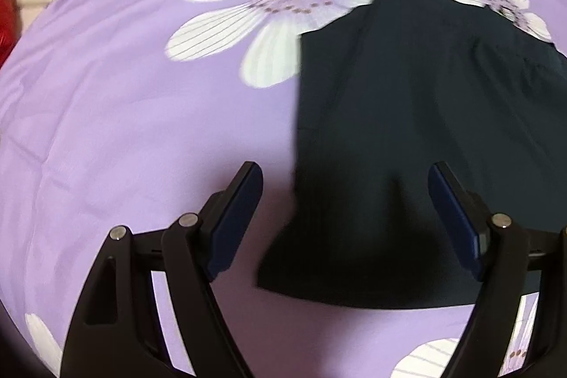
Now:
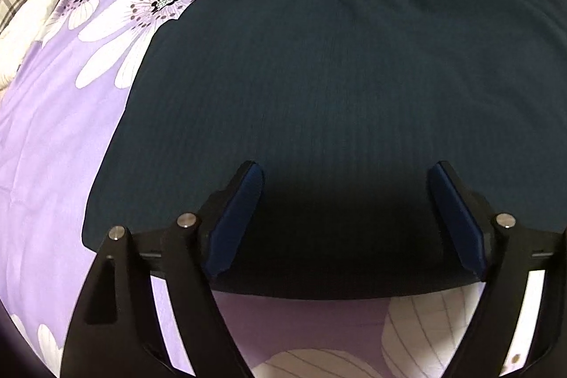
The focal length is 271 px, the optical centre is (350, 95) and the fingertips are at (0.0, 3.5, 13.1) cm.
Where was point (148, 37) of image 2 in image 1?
[283, 31]
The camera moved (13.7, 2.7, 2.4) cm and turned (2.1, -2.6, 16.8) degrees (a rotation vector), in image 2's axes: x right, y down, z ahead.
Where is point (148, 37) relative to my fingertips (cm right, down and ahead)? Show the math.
In image 1: (283, 31)
Lens distortion: too large to triangulate
Depth ≈ 20.7 cm
Right of the camera ≈ -19.8 cm
Down from the camera ≈ -5.7 cm
Offset = (right, down, depth) - fingertips = (-19.8, -5.7, 20.7) - (0.0, 3.5, 13.1) = (-19.8, -9.2, 7.6) cm
If I closed now, would that point be between the fingertips? no
